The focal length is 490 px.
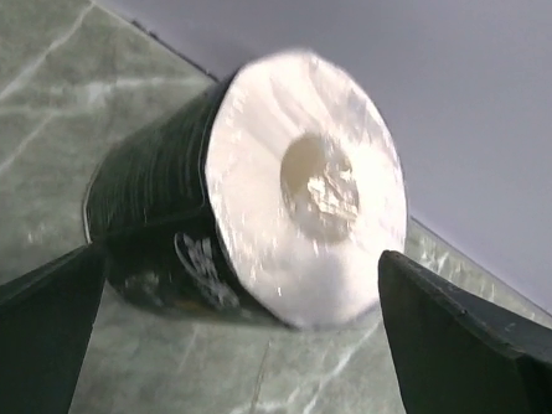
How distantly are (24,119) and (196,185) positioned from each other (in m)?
0.11

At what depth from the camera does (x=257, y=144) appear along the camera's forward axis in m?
0.15

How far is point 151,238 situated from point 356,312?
77 millimetres

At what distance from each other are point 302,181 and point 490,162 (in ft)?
0.60

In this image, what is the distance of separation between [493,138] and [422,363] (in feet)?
0.67

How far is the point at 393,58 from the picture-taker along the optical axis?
9.21 inches

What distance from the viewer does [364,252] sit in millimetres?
182

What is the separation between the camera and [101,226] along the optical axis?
0.20 metres

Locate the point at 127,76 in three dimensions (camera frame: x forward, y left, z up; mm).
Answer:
(239, 74, 65)

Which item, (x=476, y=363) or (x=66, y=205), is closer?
(x=476, y=363)

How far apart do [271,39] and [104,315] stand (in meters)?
0.15

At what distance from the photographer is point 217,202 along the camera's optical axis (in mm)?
143

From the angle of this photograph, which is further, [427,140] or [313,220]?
[427,140]

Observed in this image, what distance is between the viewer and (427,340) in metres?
0.11

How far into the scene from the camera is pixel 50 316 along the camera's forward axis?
0.369 feet

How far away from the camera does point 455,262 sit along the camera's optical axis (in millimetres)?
427

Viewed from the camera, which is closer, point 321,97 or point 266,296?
point 266,296

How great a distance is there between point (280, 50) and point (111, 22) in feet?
0.28

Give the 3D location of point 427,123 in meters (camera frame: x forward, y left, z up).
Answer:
(0.277, -0.086, 0.047)

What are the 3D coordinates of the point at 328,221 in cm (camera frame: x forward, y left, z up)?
(17.2, -1.8, -0.5)

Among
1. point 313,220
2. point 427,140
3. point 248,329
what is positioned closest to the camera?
point 313,220

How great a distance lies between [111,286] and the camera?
22.2 centimetres

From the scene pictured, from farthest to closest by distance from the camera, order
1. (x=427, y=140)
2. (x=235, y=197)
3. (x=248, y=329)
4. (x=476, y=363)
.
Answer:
1. (x=427, y=140)
2. (x=248, y=329)
3. (x=235, y=197)
4. (x=476, y=363)
